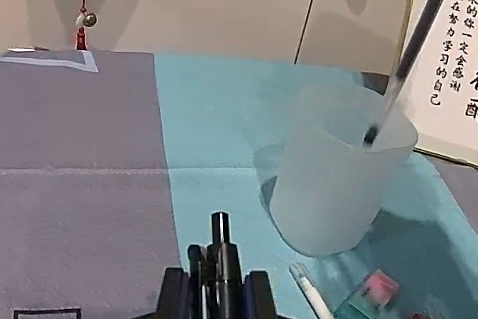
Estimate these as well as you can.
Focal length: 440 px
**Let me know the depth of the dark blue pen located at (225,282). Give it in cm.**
12.5 centimetres

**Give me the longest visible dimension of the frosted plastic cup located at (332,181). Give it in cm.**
11.5 centimetres

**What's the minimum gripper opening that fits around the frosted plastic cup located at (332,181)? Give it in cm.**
6.9 centimetres

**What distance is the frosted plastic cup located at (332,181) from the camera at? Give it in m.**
0.247 metres

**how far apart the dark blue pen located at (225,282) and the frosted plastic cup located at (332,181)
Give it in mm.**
140 millimetres

